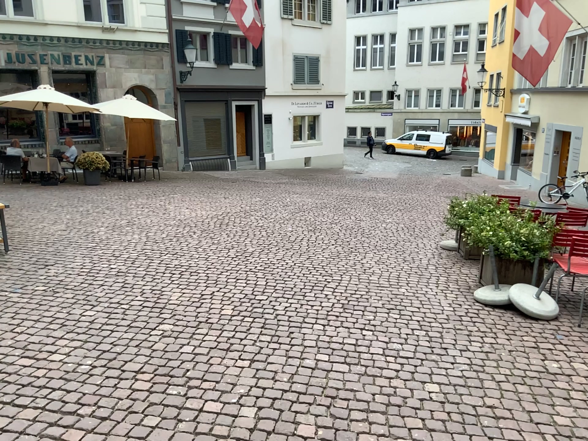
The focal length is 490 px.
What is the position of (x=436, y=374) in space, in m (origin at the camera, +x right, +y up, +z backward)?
(0.99, -1.03, -3.25)

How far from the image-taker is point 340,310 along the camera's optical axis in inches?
172

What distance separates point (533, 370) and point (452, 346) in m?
0.56

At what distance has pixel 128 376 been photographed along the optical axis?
299cm

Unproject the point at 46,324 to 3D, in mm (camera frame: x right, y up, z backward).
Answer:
(-1868, -792, -3734)

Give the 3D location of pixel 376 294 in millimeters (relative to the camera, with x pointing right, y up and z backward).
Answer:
(880, -736, -4883)

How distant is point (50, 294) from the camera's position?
173 inches

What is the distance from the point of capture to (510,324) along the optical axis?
13.9ft

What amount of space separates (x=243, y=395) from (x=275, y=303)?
164 cm

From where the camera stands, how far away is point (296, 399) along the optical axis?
283 centimetres

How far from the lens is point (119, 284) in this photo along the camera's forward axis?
15.6 feet

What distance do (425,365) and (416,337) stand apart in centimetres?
48

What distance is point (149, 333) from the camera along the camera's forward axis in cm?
365

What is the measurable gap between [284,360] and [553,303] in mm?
2868

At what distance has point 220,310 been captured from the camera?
4.21 metres

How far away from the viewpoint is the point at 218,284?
4902mm

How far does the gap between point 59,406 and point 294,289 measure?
2616 millimetres
